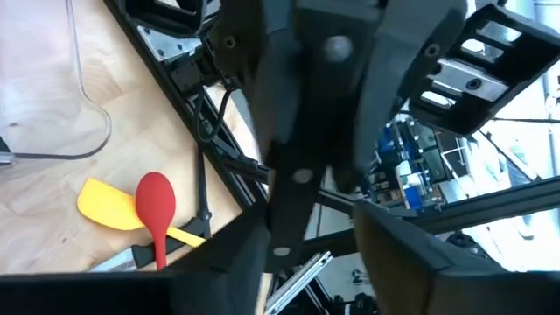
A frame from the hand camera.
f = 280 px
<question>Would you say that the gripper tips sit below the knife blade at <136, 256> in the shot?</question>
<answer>no</answer>
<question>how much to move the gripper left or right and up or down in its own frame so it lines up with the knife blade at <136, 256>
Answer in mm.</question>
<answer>154 mm to the left, 128 mm down</answer>
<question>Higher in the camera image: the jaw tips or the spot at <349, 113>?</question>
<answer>the spot at <349, 113></answer>
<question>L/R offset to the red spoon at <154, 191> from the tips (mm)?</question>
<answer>146 mm to the left</answer>
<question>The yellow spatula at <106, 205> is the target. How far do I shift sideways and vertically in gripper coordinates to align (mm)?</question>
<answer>179 mm to the left, 76 mm down</answer>
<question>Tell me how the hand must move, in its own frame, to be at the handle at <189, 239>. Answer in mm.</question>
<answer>118 mm to the left, 142 mm down, 179 mm forward</answer>
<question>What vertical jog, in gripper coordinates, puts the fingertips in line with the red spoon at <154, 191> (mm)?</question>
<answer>77 mm down</answer>
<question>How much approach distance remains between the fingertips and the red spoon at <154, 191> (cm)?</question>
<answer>17.2 cm</answer>
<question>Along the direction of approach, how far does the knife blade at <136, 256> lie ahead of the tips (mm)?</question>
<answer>131 mm</answer>
